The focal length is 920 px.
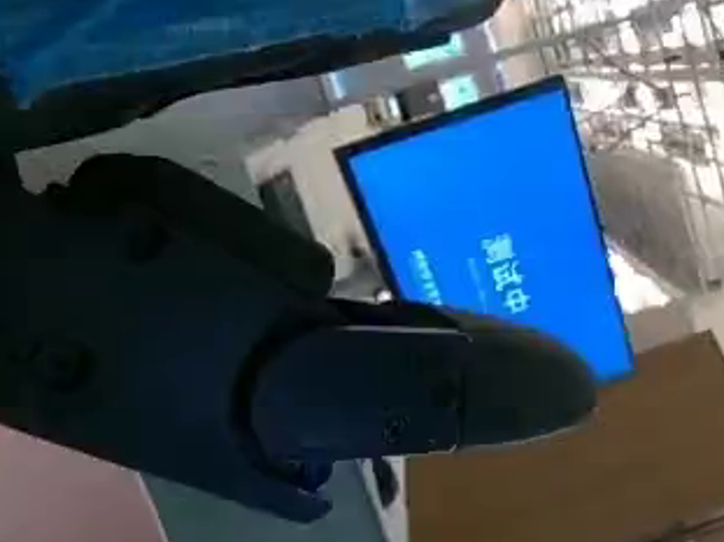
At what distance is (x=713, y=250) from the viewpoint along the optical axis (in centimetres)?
561.2

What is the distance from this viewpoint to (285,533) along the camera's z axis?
109.5 cm

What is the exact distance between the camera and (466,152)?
1.24m

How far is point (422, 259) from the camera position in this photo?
1.29 meters

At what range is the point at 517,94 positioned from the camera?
1225 mm

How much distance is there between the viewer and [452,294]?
1306mm

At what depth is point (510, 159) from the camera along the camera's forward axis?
1.25 m

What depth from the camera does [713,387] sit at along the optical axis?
359.0cm
